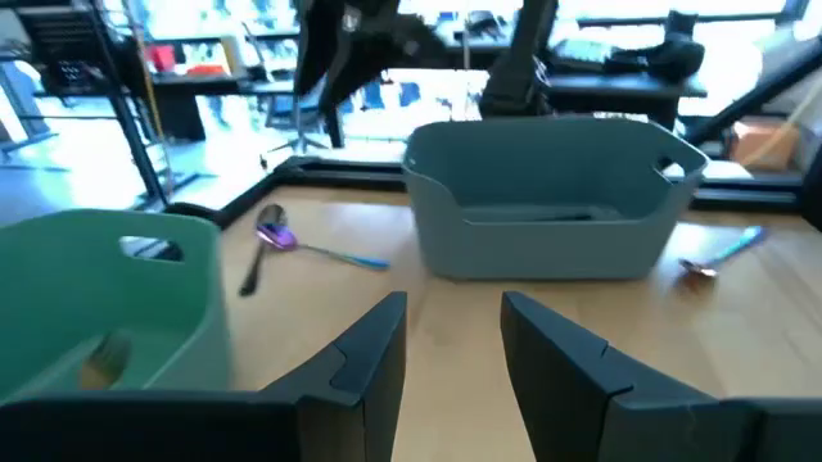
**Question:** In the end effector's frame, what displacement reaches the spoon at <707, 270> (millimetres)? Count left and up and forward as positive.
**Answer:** [-279, -117, 278]

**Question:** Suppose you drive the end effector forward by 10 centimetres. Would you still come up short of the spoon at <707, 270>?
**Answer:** yep

